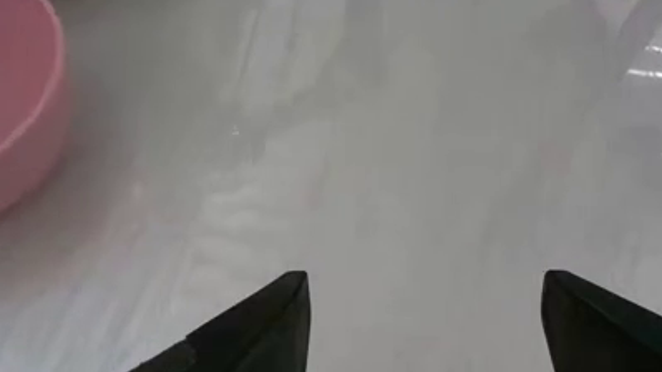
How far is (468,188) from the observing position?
33.2cm

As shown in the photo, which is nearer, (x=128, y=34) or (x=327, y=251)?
(x=327, y=251)

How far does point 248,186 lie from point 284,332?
0.236 m

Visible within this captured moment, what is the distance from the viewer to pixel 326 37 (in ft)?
1.265

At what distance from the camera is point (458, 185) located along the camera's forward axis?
333 millimetres

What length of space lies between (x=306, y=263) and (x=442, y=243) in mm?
80

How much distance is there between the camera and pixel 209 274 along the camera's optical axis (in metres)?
0.288

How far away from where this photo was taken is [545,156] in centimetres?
35.0

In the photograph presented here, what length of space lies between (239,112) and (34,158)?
0.412ft

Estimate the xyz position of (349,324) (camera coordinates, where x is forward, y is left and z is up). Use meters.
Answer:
(0.280, -0.010, -0.073)

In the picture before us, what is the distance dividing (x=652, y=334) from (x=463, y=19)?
0.377 meters

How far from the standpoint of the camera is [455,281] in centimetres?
29.8

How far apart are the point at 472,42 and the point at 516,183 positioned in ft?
0.406

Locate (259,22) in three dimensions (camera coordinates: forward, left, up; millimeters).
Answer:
(386, 49, 115)

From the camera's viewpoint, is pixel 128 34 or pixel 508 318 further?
pixel 128 34

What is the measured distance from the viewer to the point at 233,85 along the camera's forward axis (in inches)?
13.96

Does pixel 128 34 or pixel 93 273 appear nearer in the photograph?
pixel 93 273

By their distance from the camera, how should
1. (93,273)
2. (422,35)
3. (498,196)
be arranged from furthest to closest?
(422,35), (498,196), (93,273)

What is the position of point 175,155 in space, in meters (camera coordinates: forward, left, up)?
(0.323, 0.090, 0.018)

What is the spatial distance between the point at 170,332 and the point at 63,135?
109mm

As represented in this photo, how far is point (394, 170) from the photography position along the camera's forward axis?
1.093 feet

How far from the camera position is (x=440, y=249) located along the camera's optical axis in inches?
12.11

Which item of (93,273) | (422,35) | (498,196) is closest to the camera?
(93,273)
